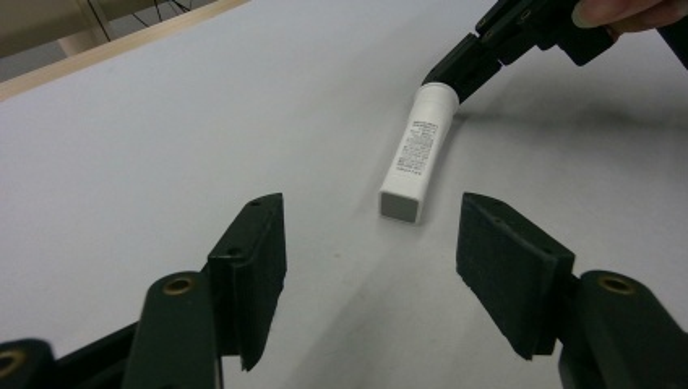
How wide is the small white tube located at [435, 104] where the fingers would close on it? -> 1.9 centimetres.
Estimate the camera's range to the small white tube located at [435, 104]. -> 19.8 centimetres.
